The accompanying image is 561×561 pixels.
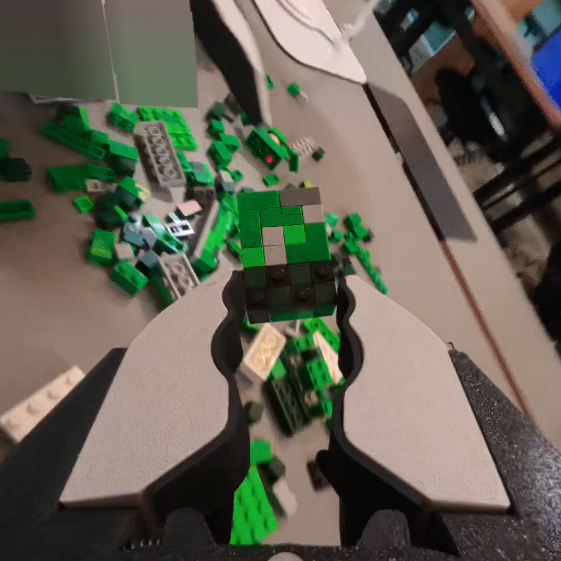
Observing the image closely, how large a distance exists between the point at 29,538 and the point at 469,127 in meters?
2.370

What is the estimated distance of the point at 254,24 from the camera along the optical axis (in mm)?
442

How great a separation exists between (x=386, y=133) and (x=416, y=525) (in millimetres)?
539

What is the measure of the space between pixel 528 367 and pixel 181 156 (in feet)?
1.427

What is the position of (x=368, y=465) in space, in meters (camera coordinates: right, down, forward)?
(0.015, 0.032, 0.065)

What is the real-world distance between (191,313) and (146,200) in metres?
0.160

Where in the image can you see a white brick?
[41, 404]

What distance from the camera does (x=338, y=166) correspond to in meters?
0.403

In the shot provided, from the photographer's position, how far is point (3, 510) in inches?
2.32

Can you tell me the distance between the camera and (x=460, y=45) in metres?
2.582

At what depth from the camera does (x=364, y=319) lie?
0.102 meters

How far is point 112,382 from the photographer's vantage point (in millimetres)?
83

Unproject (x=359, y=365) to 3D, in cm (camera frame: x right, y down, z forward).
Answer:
(1.8, 2.0, 8.7)

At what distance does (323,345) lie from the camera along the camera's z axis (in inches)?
9.99

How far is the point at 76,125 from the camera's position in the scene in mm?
230
